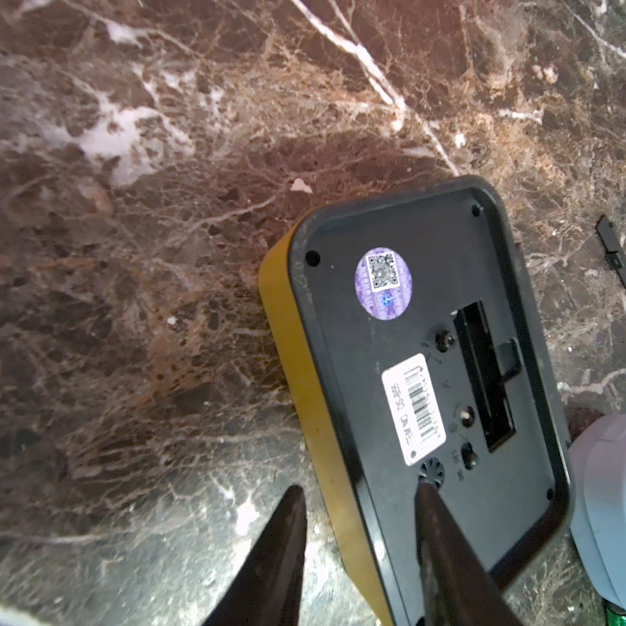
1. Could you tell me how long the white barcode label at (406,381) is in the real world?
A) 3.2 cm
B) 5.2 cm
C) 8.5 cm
A
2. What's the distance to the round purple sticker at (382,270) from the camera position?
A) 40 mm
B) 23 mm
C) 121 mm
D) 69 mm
C
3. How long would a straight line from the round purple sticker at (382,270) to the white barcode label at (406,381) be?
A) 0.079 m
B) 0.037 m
B
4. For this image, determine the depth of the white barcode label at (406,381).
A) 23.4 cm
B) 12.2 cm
B
